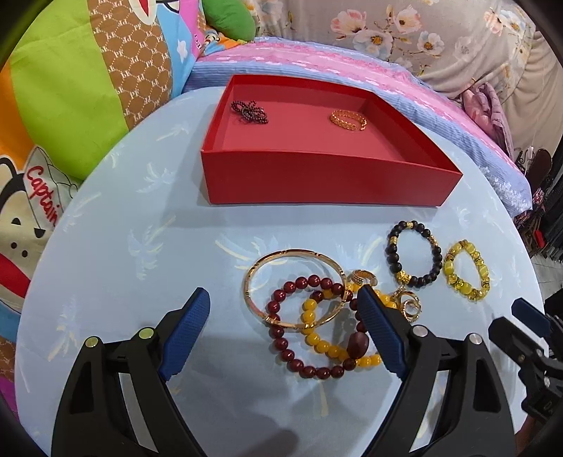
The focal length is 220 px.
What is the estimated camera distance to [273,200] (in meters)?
0.17

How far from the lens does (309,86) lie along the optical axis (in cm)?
29.4

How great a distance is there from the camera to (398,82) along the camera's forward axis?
22.79 inches

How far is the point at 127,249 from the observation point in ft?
0.43

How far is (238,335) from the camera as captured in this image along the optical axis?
11.1 centimetres

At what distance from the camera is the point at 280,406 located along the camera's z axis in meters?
0.09

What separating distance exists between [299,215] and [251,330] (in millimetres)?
94

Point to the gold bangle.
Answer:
[292,291]

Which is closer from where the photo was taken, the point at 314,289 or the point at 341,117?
the point at 314,289

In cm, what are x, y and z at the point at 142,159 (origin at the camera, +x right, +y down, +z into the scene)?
(-15.3, -7.6, 19.4)

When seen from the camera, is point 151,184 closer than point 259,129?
Yes

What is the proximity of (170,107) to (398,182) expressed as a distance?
0.35 metres

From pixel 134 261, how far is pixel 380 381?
182 mm

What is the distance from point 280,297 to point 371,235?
0.09 m

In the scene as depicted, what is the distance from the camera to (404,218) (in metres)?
0.18

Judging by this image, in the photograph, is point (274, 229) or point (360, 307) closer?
point (360, 307)

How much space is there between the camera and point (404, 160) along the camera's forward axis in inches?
9.70

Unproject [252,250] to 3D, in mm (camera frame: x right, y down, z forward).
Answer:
(-20, 15, 146)
